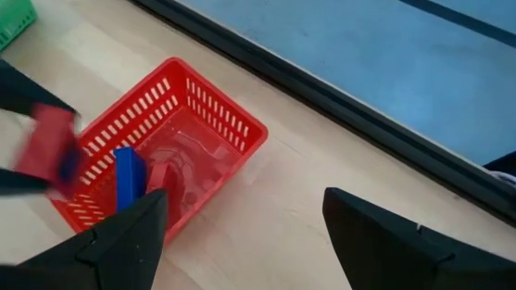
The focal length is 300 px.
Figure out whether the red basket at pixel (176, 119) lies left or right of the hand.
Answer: The red basket at pixel (176, 119)? left.
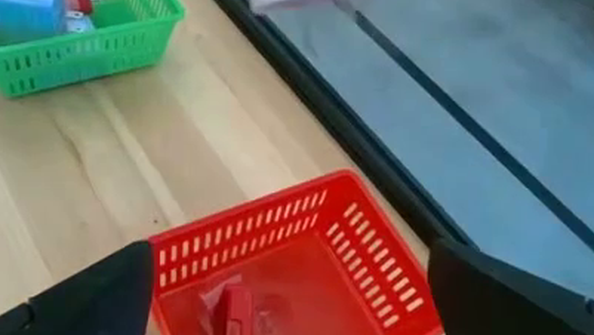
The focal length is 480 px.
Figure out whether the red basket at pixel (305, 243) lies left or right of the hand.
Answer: The red basket at pixel (305, 243)? right.
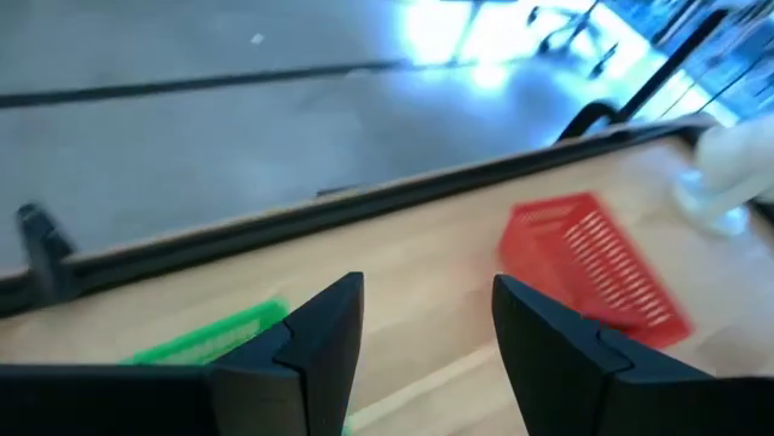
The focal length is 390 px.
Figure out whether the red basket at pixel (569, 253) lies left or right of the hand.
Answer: The red basket at pixel (569, 253)? right.
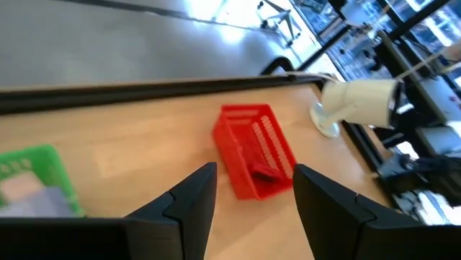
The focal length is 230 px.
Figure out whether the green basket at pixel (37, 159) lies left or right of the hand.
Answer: The green basket at pixel (37, 159)? left.
